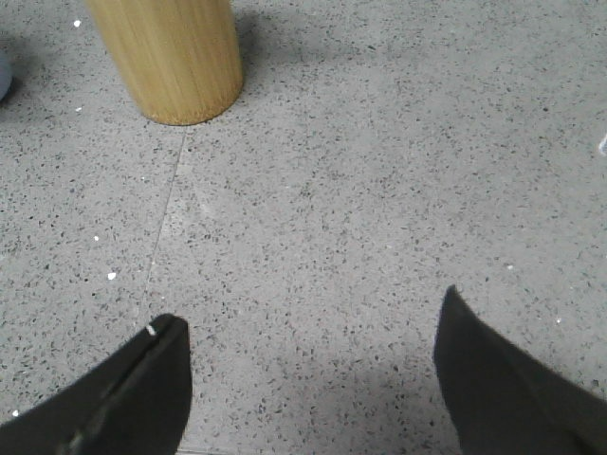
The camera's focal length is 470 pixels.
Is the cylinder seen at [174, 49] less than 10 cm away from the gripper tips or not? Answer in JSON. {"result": false}
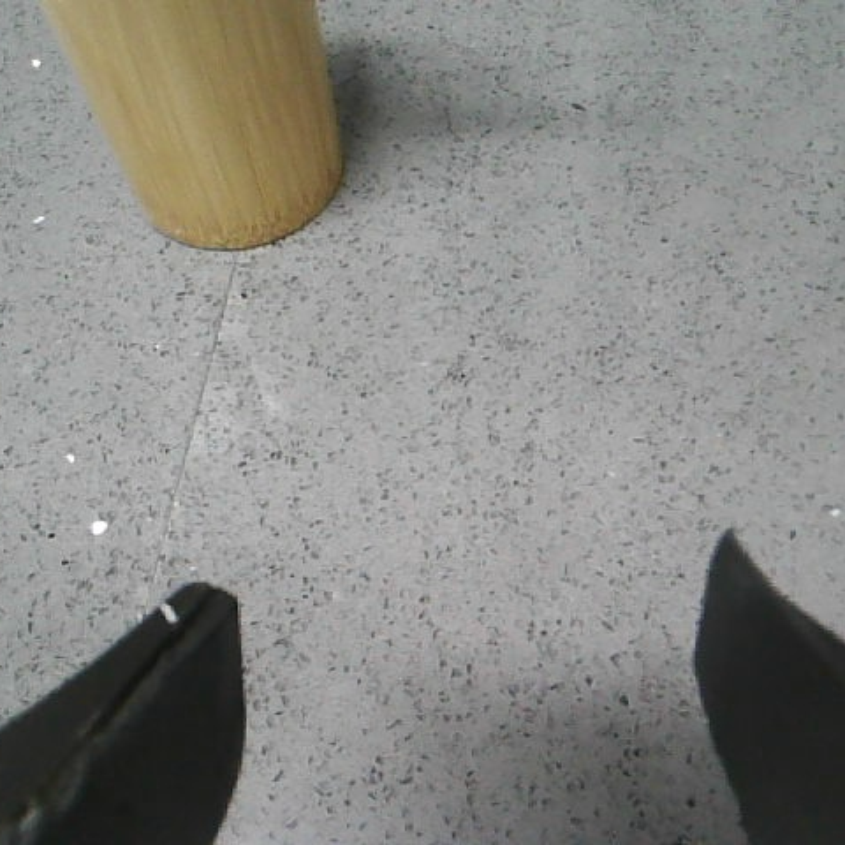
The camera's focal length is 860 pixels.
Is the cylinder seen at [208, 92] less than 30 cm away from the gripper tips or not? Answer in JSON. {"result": true}
